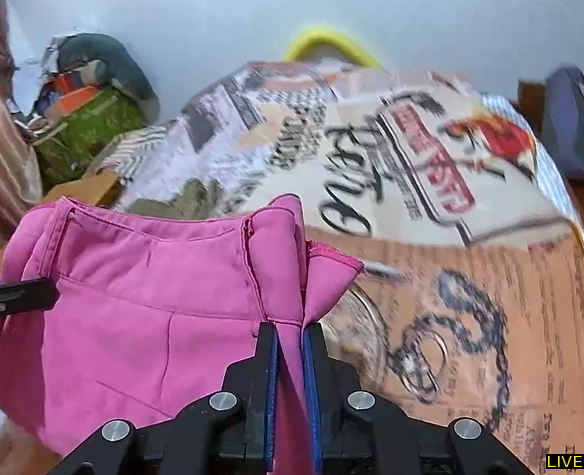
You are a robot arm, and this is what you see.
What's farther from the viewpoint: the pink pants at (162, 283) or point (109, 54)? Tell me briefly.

Point (109, 54) sits farther back.

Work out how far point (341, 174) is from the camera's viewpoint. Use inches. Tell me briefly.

It's roughly 16.1 in from the lens.

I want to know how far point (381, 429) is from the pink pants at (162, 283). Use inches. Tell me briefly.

I get 5.2 in.

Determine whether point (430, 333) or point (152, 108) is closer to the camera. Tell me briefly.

Point (430, 333), it seems.

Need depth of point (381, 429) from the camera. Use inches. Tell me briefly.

Roughly 2.6 in from the viewpoint.

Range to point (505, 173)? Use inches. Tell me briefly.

Somewhere near 13.1 in.

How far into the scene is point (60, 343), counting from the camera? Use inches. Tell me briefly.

Close to 6.6 in.

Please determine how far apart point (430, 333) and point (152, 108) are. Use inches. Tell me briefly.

About 72.2 in apart.

